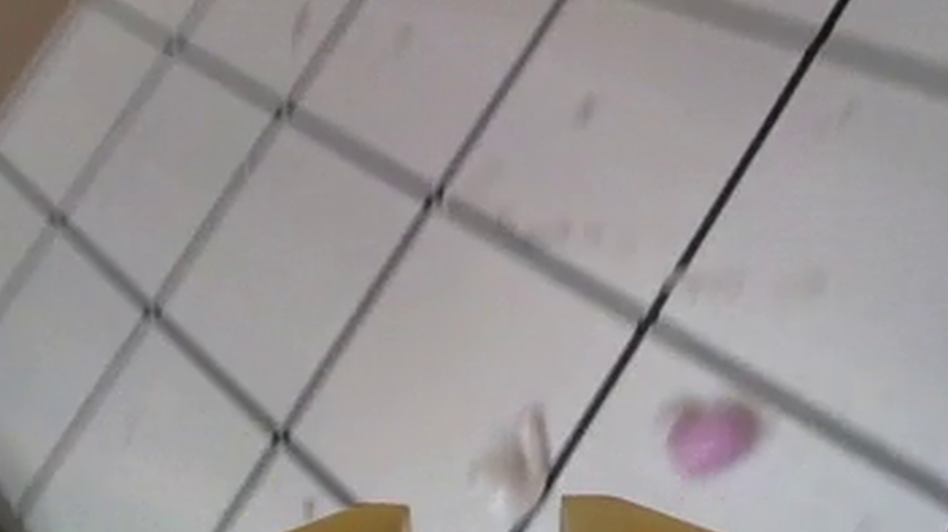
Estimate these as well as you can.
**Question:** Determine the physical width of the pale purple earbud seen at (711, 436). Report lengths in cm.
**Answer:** Approx. 2.6 cm

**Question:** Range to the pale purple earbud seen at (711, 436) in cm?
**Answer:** Approx. 29.0 cm

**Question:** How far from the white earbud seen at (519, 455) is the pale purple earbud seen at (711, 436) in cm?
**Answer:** Approx. 6.0 cm

